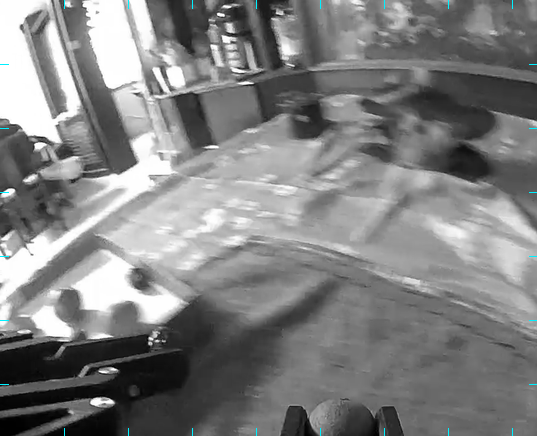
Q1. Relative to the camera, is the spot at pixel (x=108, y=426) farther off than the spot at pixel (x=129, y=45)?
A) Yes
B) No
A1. B

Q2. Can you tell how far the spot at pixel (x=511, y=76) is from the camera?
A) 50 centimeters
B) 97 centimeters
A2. B

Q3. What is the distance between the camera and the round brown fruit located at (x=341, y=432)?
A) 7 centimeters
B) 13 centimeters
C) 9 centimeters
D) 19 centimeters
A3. C

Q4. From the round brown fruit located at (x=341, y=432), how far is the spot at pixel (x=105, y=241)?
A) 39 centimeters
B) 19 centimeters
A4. A

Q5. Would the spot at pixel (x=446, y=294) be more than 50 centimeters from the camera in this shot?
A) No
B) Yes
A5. A

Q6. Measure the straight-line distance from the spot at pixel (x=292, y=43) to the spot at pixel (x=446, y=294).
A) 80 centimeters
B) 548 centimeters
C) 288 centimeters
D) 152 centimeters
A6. D

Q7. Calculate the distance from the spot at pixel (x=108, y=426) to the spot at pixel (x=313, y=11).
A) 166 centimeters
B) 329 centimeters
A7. A

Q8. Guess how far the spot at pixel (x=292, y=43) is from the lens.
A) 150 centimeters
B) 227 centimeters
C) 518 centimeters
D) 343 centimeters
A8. A

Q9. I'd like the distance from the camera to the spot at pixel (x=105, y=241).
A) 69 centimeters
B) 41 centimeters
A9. B

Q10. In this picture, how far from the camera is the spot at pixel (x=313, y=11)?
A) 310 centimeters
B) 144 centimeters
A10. B

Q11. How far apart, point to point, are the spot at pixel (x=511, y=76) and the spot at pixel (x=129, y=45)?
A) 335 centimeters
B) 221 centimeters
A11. B

